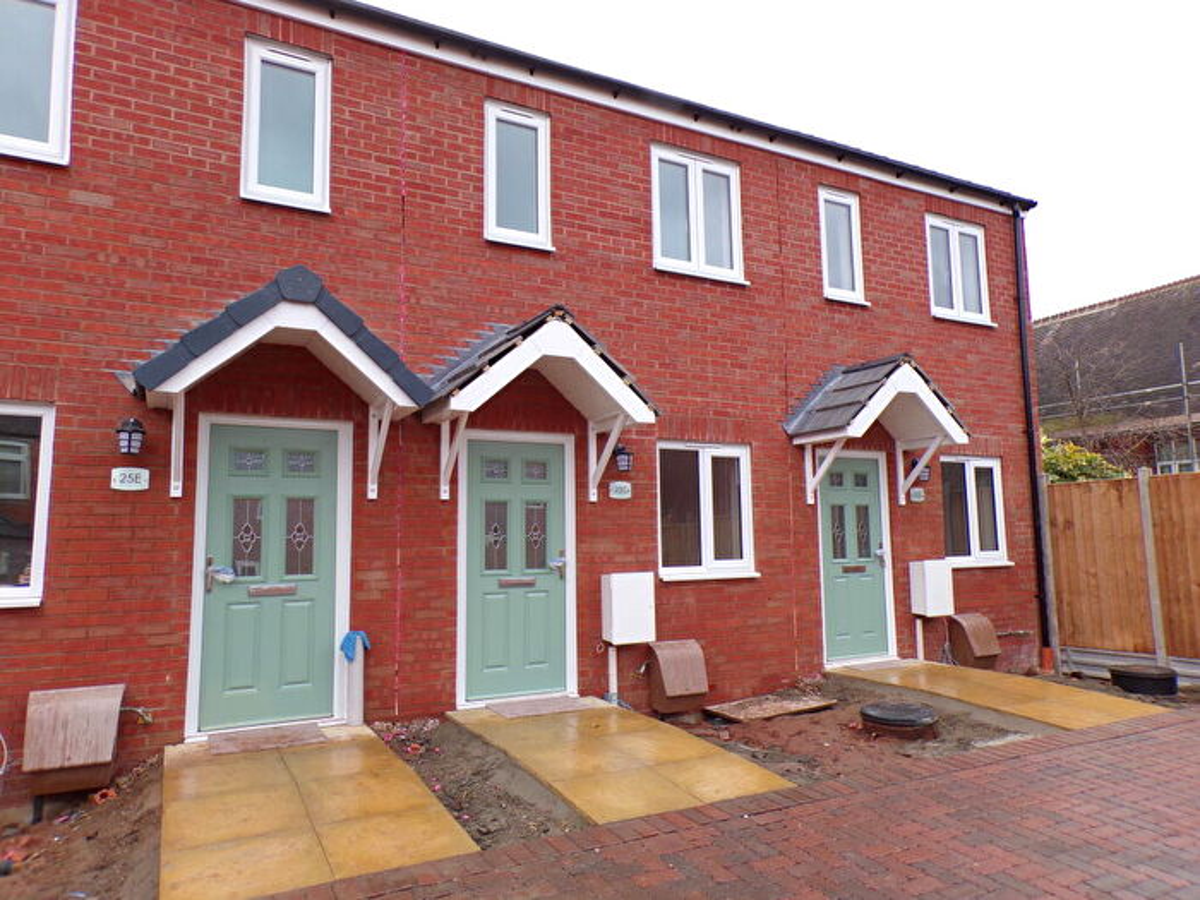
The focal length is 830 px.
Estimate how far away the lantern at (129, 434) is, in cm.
517.7
